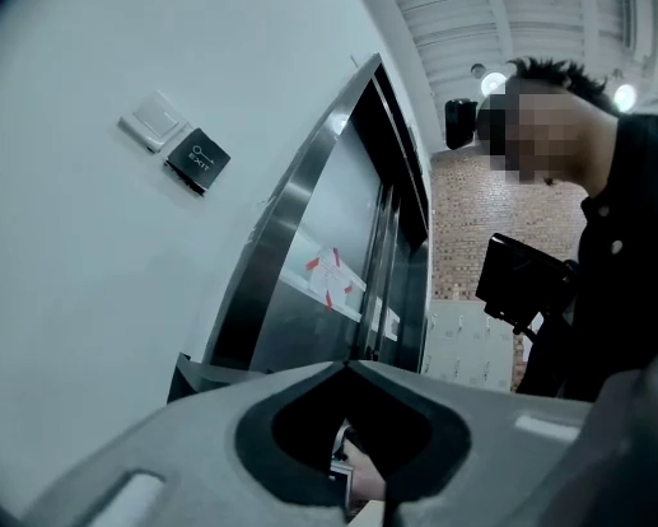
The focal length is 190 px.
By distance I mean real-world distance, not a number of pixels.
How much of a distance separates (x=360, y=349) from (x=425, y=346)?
1171 mm

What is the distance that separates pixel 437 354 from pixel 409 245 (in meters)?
1.32

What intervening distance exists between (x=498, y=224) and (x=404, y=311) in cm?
206.4

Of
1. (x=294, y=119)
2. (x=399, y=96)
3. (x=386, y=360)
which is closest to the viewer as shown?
(x=294, y=119)

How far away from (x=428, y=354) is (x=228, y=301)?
2018 millimetres

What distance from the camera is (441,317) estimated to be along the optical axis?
1814 millimetres

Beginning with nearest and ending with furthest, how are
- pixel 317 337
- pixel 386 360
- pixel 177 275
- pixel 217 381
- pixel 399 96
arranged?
pixel 217 381 → pixel 177 275 → pixel 317 337 → pixel 386 360 → pixel 399 96

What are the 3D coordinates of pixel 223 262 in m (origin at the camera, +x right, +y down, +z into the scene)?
(-0.192, -0.002, 0.330)

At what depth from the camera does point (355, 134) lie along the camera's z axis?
4.039 ft

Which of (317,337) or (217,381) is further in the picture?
(317,337)

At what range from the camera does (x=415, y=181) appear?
6.814 feet

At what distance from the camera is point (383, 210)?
4.712 feet

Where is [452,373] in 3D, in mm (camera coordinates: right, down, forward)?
(1172, 1064, 1462)

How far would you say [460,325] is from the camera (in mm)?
1653

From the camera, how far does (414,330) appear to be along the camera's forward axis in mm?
1792

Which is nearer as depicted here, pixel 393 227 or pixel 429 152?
pixel 393 227

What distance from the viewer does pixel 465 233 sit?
2.49 m

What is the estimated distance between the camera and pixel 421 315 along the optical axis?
1.83m

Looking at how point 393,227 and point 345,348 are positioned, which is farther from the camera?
point 393,227

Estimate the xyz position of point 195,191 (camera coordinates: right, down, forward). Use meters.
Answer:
(-0.230, -0.124, 0.289)

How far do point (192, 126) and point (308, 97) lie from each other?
0.44 m

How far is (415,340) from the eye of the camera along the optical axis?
5.689ft

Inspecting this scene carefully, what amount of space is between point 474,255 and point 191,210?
300.6cm
